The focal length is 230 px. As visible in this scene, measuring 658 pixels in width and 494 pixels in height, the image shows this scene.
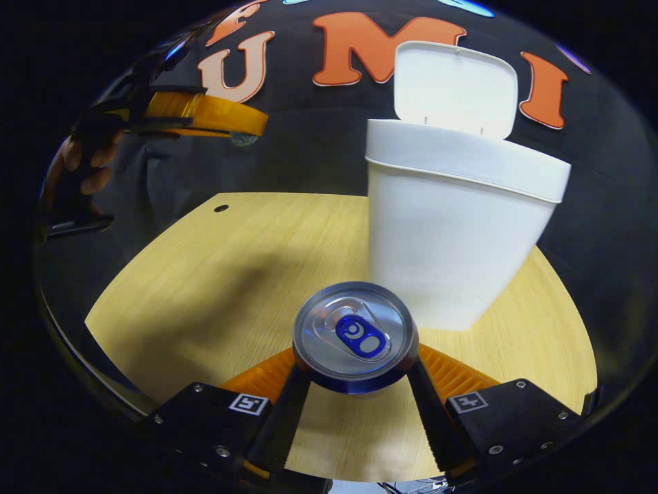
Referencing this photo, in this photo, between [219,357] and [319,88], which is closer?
[219,357]

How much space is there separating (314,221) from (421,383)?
51.4 centimetres

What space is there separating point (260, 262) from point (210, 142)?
2.041 ft

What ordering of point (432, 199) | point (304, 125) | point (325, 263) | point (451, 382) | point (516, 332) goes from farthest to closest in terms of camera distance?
1. point (304, 125)
2. point (325, 263)
3. point (516, 332)
4. point (432, 199)
5. point (451, 382)

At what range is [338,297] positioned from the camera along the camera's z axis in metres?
0.115

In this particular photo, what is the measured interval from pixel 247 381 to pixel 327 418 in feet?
0.553

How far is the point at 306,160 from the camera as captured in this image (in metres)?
0.650

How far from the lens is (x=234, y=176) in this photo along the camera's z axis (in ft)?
2.538

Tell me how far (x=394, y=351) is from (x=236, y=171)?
853mm

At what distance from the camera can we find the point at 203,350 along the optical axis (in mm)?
260

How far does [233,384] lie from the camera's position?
0.085 meters

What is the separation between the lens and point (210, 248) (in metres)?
0.490

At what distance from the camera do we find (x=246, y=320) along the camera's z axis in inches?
12.38

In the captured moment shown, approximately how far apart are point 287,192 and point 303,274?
45.6 cm

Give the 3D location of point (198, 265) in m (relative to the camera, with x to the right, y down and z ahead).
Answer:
(-0.298, 0.044, 0.436)

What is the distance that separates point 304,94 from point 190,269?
572 millimetres

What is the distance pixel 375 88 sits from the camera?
40.5cm

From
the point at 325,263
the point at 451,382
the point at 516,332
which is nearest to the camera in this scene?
the point at 451,382

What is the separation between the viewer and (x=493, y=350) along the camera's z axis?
0.225 metres

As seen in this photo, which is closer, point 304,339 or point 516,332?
point 304,339

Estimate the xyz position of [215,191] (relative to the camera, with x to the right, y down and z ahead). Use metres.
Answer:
(-0.513, -0.278, 0.865)

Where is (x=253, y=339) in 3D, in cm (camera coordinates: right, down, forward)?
(-11.3, 15.1, 28.2)

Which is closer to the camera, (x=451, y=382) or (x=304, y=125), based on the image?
(x=451, y=382)
